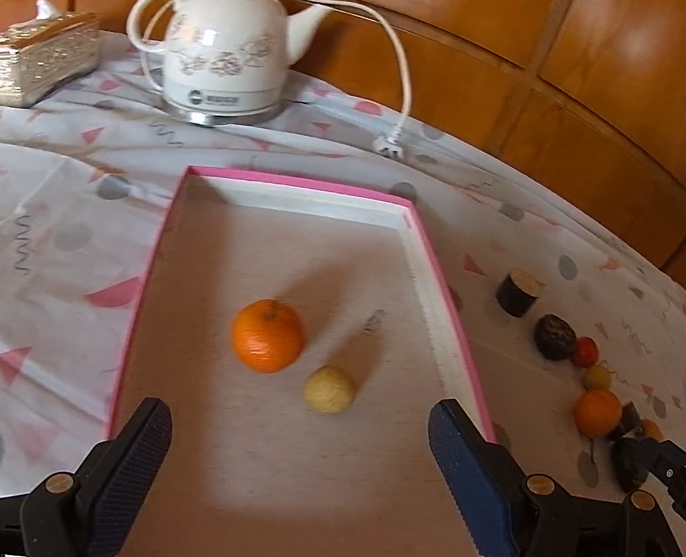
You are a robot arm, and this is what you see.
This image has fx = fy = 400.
- What's the 3D distance pixel 278,257 to pixel 510,148 in meters?
- approximately 0.40 m
- What's the 3D distance pixel 154,126 to pixel 363,30 in meters?
- approximately 0.29 m
- What's the 3D distance pixel 99,8 to pixel 528,411 in meters?
- approximately 0.82 m
- Pixel 510,148 is how far from the camera in meters?
- approximately 0.50 m
